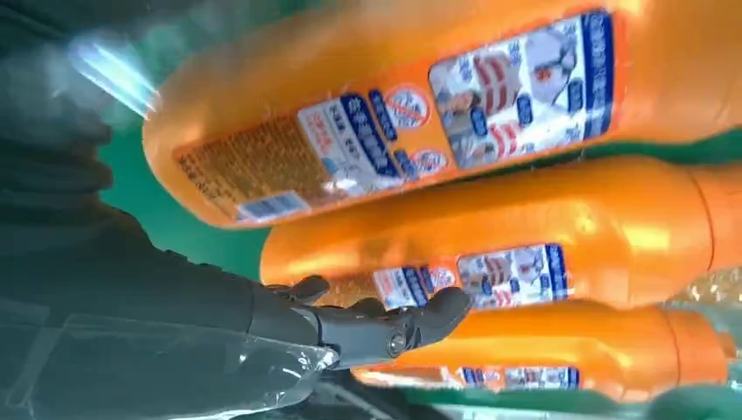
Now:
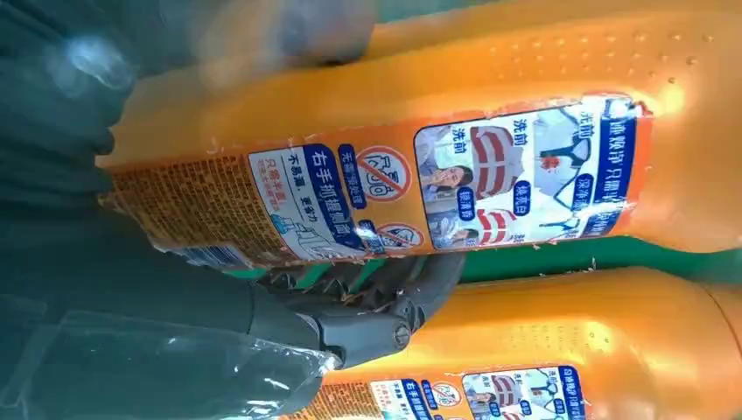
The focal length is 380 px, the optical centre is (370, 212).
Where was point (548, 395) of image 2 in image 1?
[535, 272]
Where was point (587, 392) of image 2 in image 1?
[570, 266]
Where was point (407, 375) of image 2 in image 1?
[407, 263]
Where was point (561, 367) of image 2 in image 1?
[547, 245]
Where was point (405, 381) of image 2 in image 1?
[405, 268]
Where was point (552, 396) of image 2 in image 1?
[539, 272]
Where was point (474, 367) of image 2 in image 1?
[469, 250]
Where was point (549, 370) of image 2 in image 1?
[536, 248]
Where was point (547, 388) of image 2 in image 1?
[534, 265]
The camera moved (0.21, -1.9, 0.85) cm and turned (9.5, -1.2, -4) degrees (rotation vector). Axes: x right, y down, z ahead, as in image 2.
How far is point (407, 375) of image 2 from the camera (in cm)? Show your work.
In image 1: (407, 263)
Lens distortion: small
Corrected for the turn = (407, 263) rotated by (-9.5, 1.2, 4) degrees = (411, 332)
Shift in y = 332 - 375 = -43 px
Pixels from centre = 332 - 212 = 120 px
Depth = (focal length * move down - pixels from centre * move ahead) / shift = (380 * (-1.9) - 120 * 0.85) / (-43) = (-722 - 102) / (-43) = -824 / (-43) = 19.2 cm
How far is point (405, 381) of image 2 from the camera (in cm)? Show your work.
In image 1: (405, 268)
Lens distortion: small
Corrected for the turn = (405, 268) rotated by (-9.5, 1.2, 4) degrees = (408, 337)
Shift in y = 337 - 381 = -44 px
Pixels from centre = 337 - 212 = 125 px
Depth = (focal length * move down - pixels from centre * move ahead) / shift = (380 * (-1.9) - 125 * 0.85) / (-44) = (-722 - 106.25) / (-44) = -828.25 / (-44) = 18.8 cm
